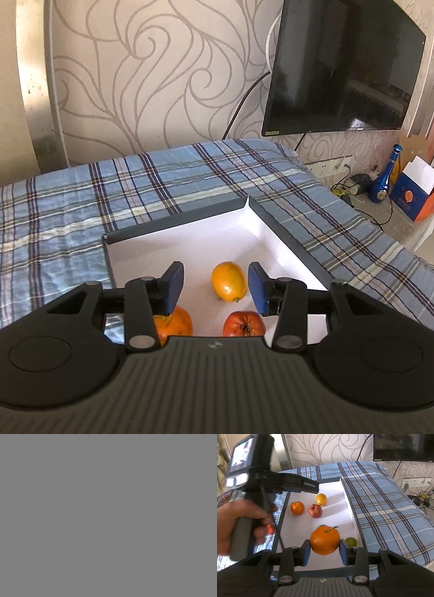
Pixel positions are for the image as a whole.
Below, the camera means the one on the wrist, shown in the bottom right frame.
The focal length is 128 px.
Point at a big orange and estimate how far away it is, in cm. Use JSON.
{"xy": [324, 540], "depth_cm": 12.6}
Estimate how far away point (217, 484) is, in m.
0.523
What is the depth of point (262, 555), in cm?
7.5
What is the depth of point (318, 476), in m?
0.508
